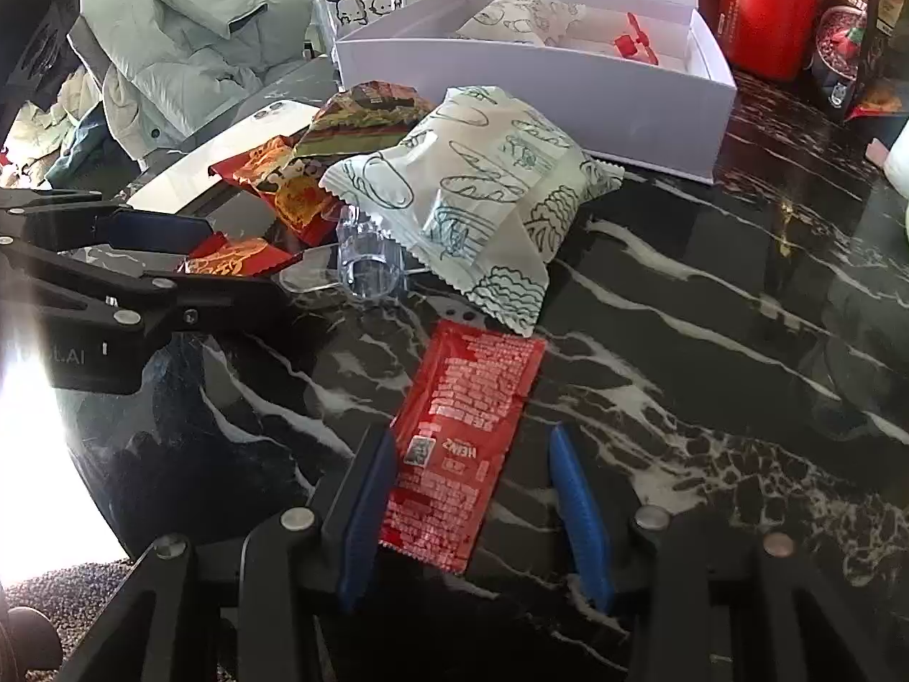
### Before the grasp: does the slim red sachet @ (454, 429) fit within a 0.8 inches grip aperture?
No

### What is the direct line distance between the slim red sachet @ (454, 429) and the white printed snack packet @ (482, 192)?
2.9 inches

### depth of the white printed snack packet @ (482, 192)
5.3 inches

